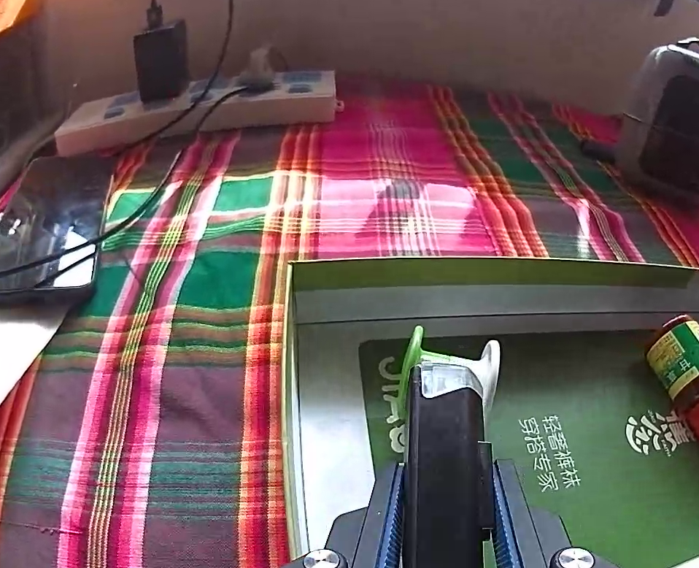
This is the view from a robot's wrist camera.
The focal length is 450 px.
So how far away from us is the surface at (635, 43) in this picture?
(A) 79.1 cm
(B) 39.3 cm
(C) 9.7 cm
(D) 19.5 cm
B
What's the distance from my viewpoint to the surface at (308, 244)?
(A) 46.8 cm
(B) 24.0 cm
B
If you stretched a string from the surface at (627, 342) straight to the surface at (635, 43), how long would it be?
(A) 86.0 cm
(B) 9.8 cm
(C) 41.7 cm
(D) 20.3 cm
C
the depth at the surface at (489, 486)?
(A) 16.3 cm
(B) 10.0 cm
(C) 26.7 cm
B
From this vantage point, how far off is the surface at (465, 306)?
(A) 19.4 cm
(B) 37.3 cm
A
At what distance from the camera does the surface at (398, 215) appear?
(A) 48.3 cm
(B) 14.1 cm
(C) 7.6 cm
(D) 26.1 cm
D
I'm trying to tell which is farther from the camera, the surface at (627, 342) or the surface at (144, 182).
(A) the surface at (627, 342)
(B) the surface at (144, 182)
B
